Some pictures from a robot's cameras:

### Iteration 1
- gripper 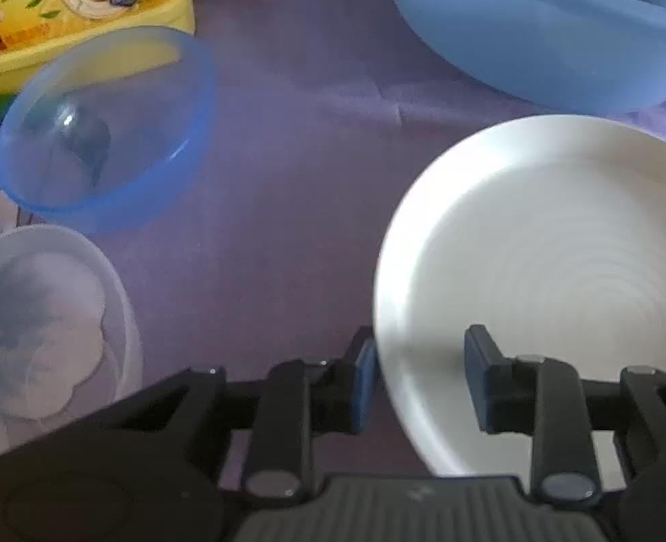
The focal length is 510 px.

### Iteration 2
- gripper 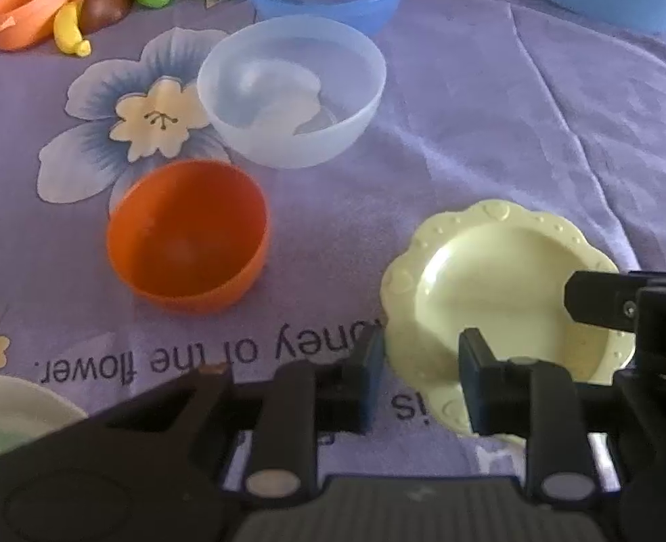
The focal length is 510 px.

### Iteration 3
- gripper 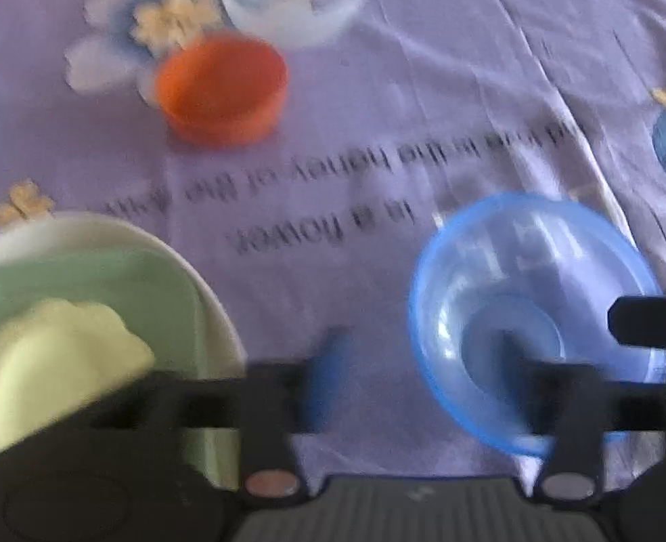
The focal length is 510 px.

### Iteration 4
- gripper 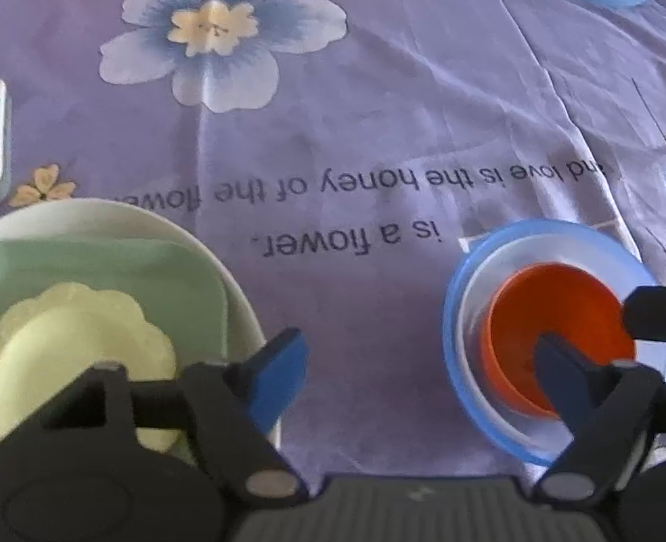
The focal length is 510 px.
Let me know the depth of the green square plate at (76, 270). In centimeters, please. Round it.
20 centimetres
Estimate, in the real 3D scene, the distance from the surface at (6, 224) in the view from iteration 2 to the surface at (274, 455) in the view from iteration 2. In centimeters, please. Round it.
24 centimetres
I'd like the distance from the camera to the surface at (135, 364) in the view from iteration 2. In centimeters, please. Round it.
19 centimetres
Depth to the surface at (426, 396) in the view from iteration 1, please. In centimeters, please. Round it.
15 centimetres
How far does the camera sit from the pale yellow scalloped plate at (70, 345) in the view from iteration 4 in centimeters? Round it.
19 centimetres
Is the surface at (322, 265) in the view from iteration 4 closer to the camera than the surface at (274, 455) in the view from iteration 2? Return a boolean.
false
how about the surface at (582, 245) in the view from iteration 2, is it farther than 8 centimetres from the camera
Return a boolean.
true
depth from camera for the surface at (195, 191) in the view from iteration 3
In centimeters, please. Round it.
24 centimetres
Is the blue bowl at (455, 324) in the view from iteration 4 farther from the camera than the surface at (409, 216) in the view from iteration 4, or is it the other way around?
the surface at (409, 216) in the view from iteration 4
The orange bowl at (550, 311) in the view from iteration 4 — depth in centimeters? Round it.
18 centimetres
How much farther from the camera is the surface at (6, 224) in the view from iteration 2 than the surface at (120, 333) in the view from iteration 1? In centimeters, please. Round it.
5 centimetres
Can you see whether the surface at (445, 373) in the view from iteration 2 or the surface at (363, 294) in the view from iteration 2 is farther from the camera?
the surface at (363, 294) in the view from iteration 2
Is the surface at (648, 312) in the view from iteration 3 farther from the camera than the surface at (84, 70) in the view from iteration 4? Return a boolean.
false
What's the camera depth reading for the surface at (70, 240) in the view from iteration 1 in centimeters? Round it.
16 centimetres
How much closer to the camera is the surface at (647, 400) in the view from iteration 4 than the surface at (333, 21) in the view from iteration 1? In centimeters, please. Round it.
19 centimetres
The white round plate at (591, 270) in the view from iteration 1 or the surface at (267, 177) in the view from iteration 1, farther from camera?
the surface at (267, 177) in the view from iteration 1
